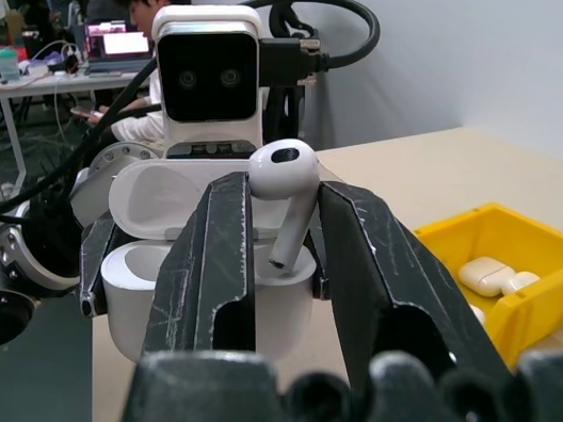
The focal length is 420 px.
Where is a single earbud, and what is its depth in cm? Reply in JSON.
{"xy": [279, 190], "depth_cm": 9.6}
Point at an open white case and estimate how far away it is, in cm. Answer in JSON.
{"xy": [130, 301], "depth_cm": 10.5}
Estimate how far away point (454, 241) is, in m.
0.421
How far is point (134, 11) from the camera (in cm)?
113.2
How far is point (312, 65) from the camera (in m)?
0.199
